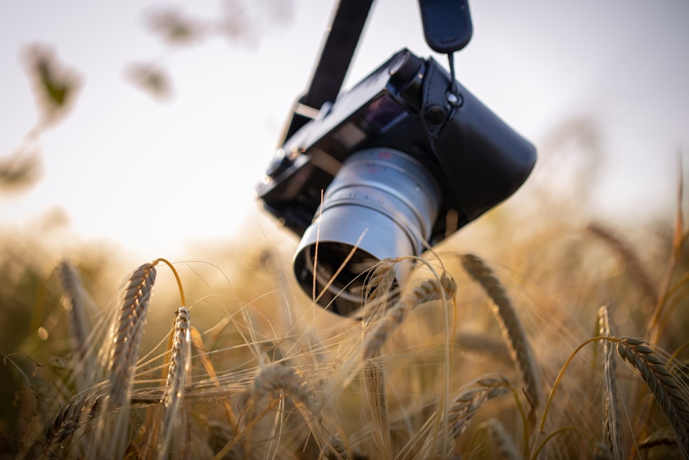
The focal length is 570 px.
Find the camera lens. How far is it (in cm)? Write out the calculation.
Location: (366, 226)
Opposite edges: (313, 295), (415, 160)
Apparent size = sqrt((415 - 313)^2 + (295 - 160)^2) = 169 px
Physical size: about 8.4 cm
Distance from the camera = focal length * physical size / apparent size = 570 * 8.4 / 169 = 28.3 cm
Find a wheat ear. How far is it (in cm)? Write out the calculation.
Location: (507, 324)
Opposite edges: (471, 254), (540, 403)
Apparent size = sqrt((540 - 471)^2 + (403 - 254)^2) = 164 px
Physical size: about 7.4 cm
Distance from the camera = focal length * physical size / apparent size = 570 * 7.4 / 164 = 25.7 cm
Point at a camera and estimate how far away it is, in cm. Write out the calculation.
Location: (388, 176)
Opposite edges: (293, 259), (488, 108)
Apparent size = sqrt((488 - 293)^2 + (259 - 108)^2) = 247 px
Physical size: about 12.9 cm
Distance from the camera = focal length * physical size / apparent size = 570 * 12.9 / 247 = 29.8 cm
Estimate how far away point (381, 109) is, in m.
0.303
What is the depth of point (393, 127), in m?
0.311
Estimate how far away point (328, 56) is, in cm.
36.5
